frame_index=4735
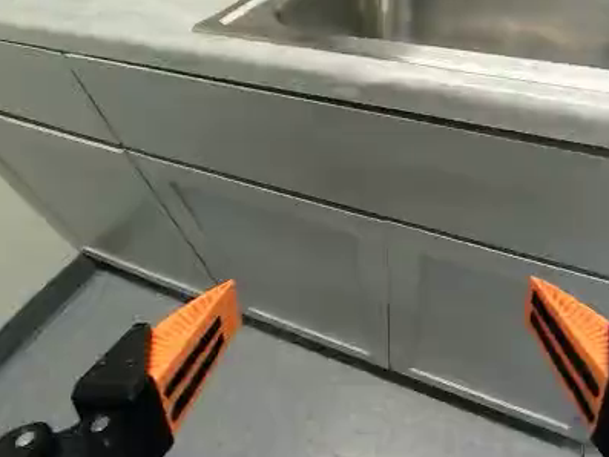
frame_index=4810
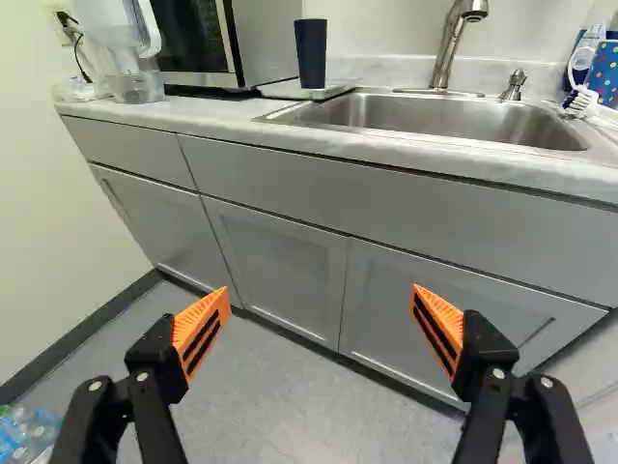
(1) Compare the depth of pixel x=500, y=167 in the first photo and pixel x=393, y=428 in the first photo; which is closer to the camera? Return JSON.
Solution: {"answer": "pixel x=500, y=167 in the first photo"}
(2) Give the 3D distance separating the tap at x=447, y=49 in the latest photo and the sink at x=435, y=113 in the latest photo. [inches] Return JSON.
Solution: {"answer_in": 6.1}
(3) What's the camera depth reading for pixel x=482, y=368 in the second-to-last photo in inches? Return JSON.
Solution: {"answer_in": 27.1}
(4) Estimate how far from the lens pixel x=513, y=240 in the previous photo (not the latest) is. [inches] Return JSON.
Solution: {"answer_in": 15.0}
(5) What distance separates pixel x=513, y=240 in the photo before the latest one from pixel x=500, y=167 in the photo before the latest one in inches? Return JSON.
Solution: {"answer_in": 4.2}
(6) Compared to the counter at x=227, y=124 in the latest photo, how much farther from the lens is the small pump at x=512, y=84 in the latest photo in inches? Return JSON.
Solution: {"answer_in": 5.1}
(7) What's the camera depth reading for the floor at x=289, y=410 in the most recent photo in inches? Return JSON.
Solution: {"answer_in": 31.8}
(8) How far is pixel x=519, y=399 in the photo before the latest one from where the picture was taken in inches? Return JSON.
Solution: {"answer_in": 28.3}
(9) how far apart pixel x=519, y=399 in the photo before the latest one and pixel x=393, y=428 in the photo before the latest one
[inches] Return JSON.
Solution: {"answer_in": 12.5}
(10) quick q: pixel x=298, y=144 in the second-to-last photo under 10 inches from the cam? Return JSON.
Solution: {"answer": false}
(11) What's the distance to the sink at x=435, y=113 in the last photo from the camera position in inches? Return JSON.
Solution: {"answer_in": 27.1}
